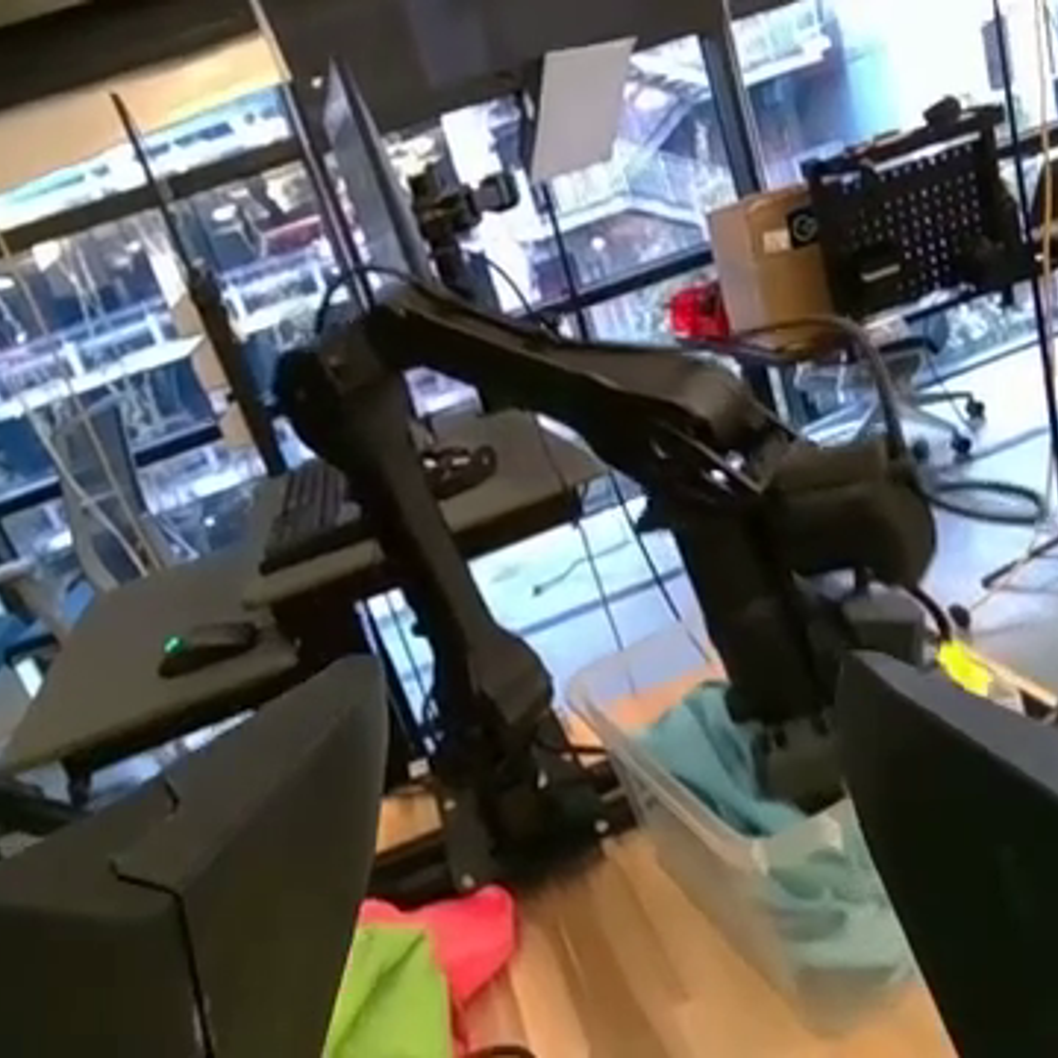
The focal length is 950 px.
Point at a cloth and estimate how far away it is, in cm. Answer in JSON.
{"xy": [827, 906], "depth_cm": 49.2}
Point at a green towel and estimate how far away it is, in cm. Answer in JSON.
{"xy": [404, 983], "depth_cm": 58.4}
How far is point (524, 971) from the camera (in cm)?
63.4
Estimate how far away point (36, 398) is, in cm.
339.4
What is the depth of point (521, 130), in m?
3.281
